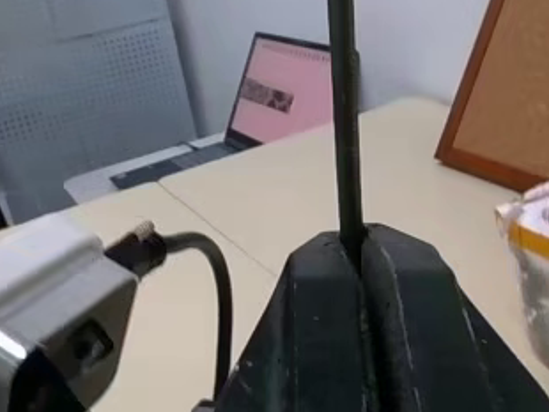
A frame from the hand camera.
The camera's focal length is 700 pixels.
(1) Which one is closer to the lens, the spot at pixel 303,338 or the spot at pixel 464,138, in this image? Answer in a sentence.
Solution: The spot at pixel 303,338 is closer.
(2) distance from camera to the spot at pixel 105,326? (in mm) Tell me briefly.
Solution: Roughly 154 millimeters from the viewpoint.
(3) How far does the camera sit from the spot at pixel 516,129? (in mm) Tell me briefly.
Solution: Looks like 658 millimeters.
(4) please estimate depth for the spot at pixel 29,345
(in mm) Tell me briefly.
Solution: 131 millimeters, roughly.
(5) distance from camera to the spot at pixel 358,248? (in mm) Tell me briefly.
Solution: 93 millimeters from the camera.
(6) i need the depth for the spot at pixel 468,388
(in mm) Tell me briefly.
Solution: 64 millimeters or so.
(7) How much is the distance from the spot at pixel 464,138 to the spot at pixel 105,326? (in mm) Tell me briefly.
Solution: Somewhere around 615 millimeters.
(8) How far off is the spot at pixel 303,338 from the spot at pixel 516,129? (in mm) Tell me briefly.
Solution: Straight line: 636 millimeters.
